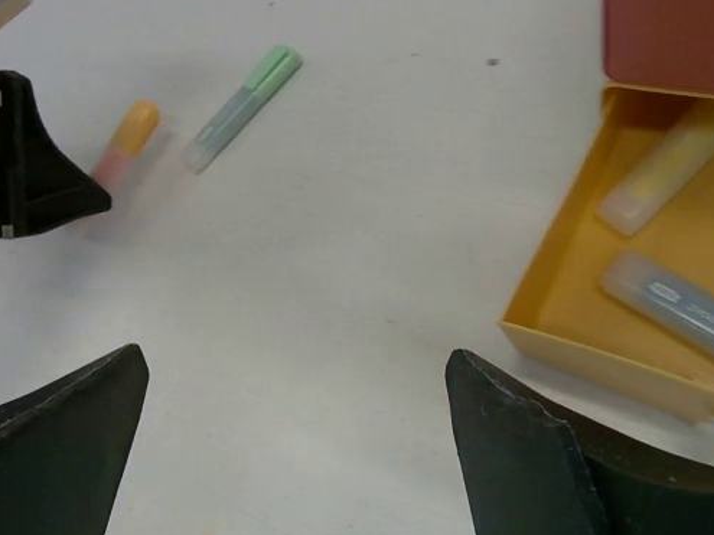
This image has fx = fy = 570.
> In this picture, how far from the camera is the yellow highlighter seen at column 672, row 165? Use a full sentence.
From the viewpoint of this photo, the yellow highlighter seen at column 672, row 165 is 28.9cm away.
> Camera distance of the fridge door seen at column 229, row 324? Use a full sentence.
I can't see the fridge door here.
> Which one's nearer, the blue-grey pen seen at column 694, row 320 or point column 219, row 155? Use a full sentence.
Checking the blue-grey pen seen at column 694, row 320 against point column 219, row 155, the one with less depth is the blue-grey pen seen at column 694, row 320.
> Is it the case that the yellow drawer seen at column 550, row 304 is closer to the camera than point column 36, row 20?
Yep
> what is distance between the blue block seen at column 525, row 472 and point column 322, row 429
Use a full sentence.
No blue block in view, so I can't say.
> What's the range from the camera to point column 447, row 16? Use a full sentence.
In camera coordinates, point column 447, row 16 has a depth of 40.2cm.
